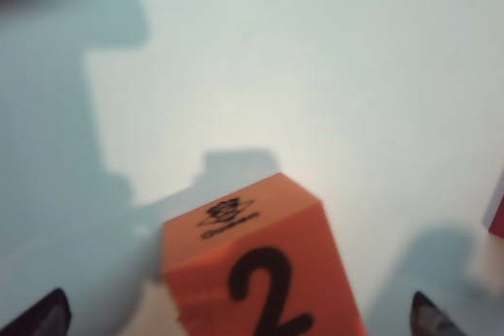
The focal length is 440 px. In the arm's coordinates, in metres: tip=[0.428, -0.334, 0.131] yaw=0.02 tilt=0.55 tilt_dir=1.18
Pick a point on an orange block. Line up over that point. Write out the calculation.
Orange block: pixel (254, 272)
Going straight down, the gripper lands at: (221, 260)
Offset right in the image: about 0.010 m
Offset up in the image: about -0.005 m
Image right, in the arm's axes = (cos(yaw), sin(yaw)) = (cos(0.02), sin(0.02)) = (1.000, 0.020)
Image up, in the arm's axes = (-sin(yaw), cos(yaw)) = (-0.020, 1.000)
Move = offset right * image right + offset up * image up = 0.010 * (1.000, 0.020) + (-0.005) * (-0.020, 1.000) = (0.010, -0.005) m
New position = tip + move = (0.428, -0.334) + (0.010, -0.005) = (0.438, -0.339) m
Length of the move = sqrt(0.010^2 + (-0.005)^2) = 0.011 m
Lined up to begin with (within 0.02 m)? 0.011 < 0.02, so yes
